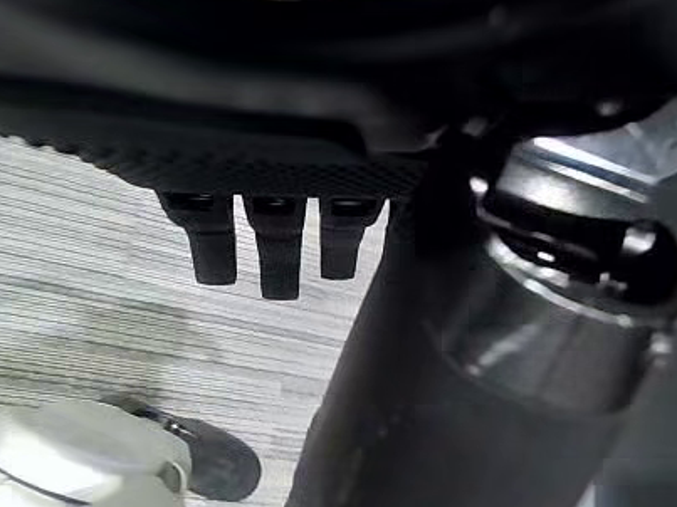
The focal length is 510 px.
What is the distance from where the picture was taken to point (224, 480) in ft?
1.679

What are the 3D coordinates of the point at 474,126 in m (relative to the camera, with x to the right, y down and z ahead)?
(0.017, -0.016, 0.065)

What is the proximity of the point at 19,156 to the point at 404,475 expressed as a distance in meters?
0.592

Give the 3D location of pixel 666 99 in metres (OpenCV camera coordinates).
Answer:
(0.038, -0.018, 0.060)

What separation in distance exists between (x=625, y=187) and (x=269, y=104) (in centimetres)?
4.7

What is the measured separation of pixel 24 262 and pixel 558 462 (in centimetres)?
57.3

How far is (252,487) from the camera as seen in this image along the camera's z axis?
534mm

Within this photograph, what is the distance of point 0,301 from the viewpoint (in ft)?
1.650

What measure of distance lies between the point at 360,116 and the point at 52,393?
0.545 m

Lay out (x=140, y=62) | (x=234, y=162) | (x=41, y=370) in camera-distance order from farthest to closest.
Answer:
(x=41, y=370), (x=234, y=162), (x=140, y=62)

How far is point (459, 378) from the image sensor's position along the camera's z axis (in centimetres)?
6.4

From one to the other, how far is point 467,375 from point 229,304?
52.8 cm

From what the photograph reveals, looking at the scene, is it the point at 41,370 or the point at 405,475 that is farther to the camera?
the point at 41,370

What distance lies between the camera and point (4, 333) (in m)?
0.498

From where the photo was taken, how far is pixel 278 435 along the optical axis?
55.8cm

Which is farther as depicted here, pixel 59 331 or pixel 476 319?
pixel 59 331

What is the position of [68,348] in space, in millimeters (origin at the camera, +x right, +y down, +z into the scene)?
(-278, 97, 512)

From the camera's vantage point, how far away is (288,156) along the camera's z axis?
0.076 meters

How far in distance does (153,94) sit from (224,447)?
51.7cm

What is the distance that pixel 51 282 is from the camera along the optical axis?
0.520m

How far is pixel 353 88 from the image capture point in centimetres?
5.8

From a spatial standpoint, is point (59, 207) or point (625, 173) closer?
point (625, 173)

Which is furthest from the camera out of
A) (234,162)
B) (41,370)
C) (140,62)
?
(41,370)
